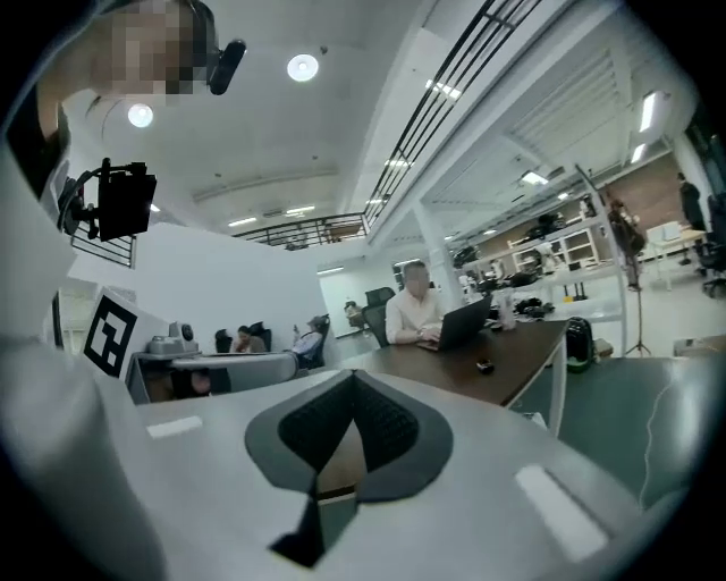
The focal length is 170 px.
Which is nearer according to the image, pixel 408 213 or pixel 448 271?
pixel 448 271

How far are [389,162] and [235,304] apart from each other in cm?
396.2

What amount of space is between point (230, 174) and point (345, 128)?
370.2 cm

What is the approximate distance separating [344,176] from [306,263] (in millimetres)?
4516

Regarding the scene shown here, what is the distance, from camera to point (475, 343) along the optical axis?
66.7 centimetres

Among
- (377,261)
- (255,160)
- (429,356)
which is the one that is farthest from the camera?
(377,261)

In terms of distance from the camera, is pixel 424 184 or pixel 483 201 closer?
pixel 424 184

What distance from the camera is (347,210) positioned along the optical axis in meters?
6.98

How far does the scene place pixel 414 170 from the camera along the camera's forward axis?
2.27 meters

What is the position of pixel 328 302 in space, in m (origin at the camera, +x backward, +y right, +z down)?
(-5.428, -0.998, 0.511)

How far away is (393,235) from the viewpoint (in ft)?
13.56

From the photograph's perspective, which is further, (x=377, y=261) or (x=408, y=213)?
(x=377, y=261)

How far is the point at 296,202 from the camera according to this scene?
261.12 inches

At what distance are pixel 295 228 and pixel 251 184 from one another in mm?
2502

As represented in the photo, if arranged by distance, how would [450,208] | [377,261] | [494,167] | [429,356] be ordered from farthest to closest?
[377,261] → [450,208] → [494,167] → [429,356]

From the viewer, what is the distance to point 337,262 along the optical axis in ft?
18.85

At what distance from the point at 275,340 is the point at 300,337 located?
425mm

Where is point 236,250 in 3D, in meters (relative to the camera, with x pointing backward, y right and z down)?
(-2.613, -2.160, -0.638)

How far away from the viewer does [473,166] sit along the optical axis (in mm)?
2101

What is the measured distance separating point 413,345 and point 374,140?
517.1 cm

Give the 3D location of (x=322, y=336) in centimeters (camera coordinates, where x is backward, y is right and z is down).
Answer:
(-241.6, -53.6, 72.8)

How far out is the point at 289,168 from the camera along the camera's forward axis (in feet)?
15.74

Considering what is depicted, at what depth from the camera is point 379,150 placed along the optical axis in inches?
167.21
